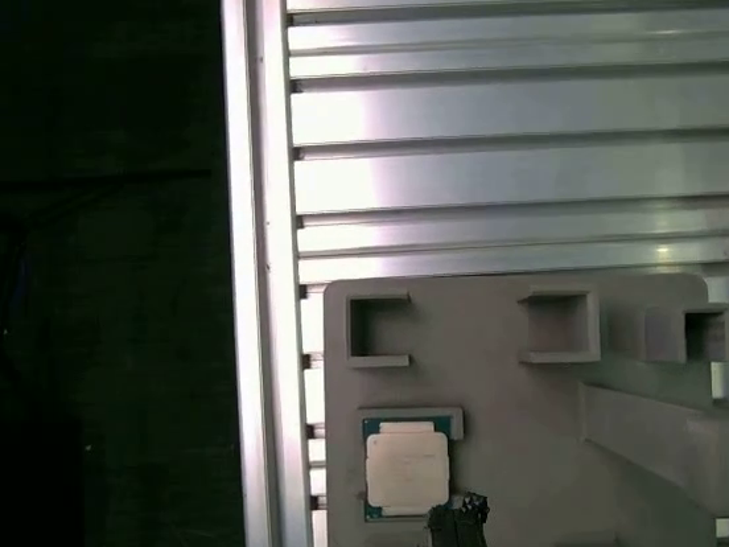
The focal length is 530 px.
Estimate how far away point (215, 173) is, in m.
1.12
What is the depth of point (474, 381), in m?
0.29
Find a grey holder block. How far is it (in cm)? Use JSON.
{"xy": [564, 330], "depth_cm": 29.3}
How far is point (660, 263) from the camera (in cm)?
30.3
